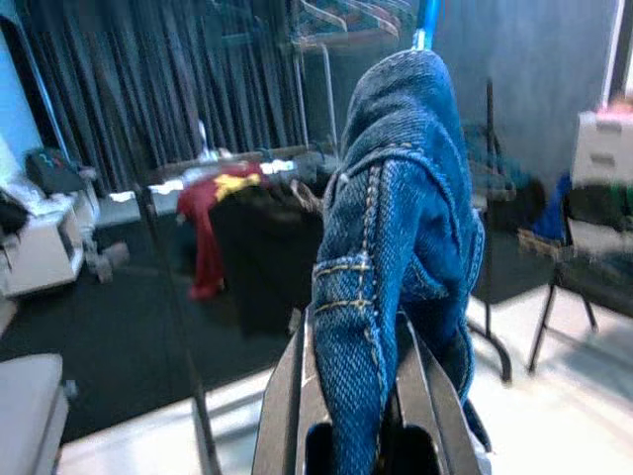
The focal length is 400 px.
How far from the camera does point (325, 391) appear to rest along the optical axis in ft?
0.222

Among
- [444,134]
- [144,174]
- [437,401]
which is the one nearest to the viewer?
[437,401]

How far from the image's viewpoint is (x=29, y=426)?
92.2 centimetres

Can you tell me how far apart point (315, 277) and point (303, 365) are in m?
0.017

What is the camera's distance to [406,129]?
0.092 meters

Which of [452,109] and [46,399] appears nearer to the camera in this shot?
[452,109]

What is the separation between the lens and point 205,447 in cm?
117.5

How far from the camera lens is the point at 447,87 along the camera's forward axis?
115 millimetres

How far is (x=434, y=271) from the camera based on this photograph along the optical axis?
0.325 feet

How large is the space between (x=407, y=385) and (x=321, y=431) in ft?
0.055

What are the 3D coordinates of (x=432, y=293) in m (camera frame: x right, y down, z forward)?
(0.028, 0.014, 0.099)

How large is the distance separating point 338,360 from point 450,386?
22 mm

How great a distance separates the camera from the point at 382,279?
0.241 feet

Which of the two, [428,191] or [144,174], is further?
[144,174]

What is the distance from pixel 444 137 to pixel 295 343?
2.30 inches

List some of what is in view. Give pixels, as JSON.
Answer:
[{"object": "blue hanger", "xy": [427, 20]}]

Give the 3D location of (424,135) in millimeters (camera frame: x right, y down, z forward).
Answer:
(24, -23, 91)

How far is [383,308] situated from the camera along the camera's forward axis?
0.071 m
